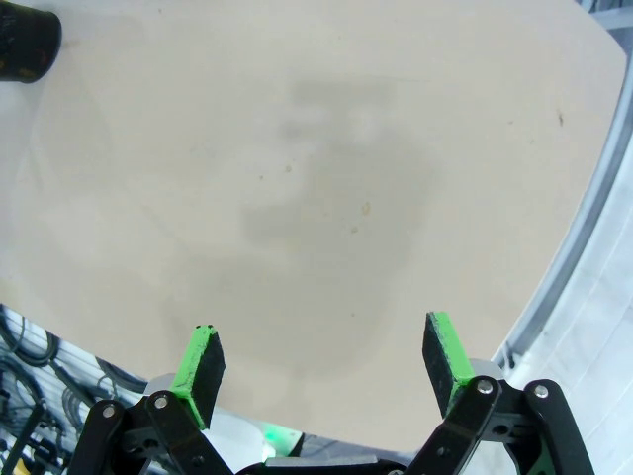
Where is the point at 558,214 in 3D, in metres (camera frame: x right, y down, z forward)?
(0.264, -0.036, 0.332)

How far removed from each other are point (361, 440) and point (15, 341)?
2.191 ft

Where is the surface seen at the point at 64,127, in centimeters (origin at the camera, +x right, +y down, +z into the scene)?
(-25.2, -11.9, 27.9)

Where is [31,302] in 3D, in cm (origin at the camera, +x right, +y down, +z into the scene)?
(-36.0, 6.9, 34.2)

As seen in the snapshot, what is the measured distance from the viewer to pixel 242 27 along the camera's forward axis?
263 millimetres

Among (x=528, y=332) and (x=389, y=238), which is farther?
(x=528, y=332)

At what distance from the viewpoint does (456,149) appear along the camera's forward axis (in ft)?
1.007

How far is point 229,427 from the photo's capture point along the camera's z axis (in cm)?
56.8

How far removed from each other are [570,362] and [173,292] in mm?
1356

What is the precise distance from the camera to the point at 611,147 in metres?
1.081

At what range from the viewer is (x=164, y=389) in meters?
0.098

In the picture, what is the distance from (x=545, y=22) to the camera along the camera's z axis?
0.854 ft

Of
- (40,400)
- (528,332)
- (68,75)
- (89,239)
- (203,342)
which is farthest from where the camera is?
(528,332)

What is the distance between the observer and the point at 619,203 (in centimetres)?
104.3

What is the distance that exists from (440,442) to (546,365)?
1.470 m

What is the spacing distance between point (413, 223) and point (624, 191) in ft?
4.386

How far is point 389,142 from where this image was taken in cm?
30.3

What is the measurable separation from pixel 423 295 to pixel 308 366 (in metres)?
0.148

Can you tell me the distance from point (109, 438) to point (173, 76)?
0.958ft

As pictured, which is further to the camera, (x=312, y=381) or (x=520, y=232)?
(x=312, y=381)

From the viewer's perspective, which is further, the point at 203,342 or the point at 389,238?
the point at 389,238

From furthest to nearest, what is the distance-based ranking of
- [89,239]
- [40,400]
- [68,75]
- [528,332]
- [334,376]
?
[528,332] → [40,400] → [334,376] → [89,239] → [68,75]

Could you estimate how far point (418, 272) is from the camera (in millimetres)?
348
